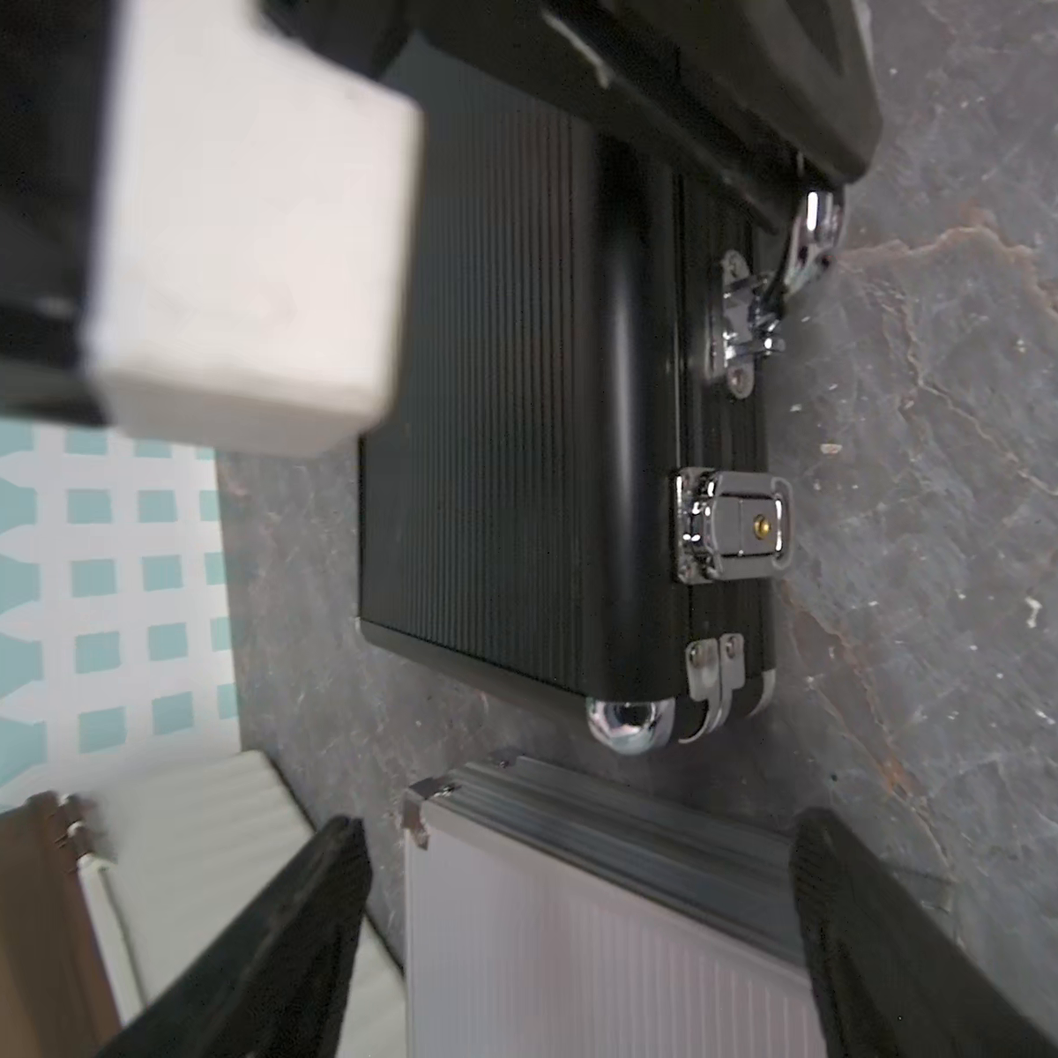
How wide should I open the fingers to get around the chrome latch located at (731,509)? 2.6 cm
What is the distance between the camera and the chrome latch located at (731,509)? 15.0 cm
